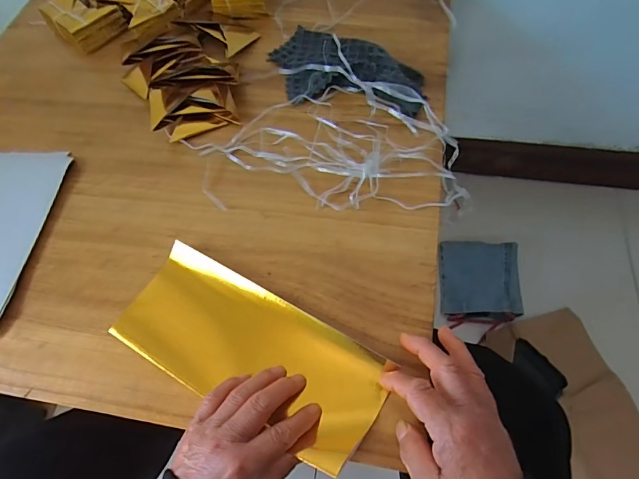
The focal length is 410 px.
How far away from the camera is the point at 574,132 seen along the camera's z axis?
2.773ft

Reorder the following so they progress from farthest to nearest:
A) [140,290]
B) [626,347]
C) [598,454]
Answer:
[626,347], [598,454], [140,290]

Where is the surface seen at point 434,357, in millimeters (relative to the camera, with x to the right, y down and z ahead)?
(90, 93, 325)

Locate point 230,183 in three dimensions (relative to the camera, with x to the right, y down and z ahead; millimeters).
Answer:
(-100, -62, 462)

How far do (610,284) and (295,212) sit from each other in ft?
2.41

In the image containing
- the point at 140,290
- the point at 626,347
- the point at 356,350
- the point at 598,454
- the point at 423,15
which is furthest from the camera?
the point at 626,347

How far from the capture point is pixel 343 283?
39.5 centimetres

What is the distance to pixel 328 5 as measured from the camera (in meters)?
0.59

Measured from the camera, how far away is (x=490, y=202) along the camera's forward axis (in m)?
0.96

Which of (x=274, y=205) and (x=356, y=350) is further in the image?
(x=274, y=205)

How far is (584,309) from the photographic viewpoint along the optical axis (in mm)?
848

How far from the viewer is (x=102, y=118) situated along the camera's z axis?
531mm

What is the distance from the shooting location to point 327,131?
0.47 metres

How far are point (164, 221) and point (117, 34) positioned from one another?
0.33 meters

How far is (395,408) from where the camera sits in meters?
0.34

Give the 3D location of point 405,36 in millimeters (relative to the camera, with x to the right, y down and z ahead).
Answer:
(117, -277, 563)

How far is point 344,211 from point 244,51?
11.48 inches

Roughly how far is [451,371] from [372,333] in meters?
0.08

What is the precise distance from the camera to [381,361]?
0.36 metres

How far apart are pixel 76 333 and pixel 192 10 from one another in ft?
1.54

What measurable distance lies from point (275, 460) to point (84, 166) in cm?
40.0

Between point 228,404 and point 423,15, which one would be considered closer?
point 228,404

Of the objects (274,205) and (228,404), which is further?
(274,205)
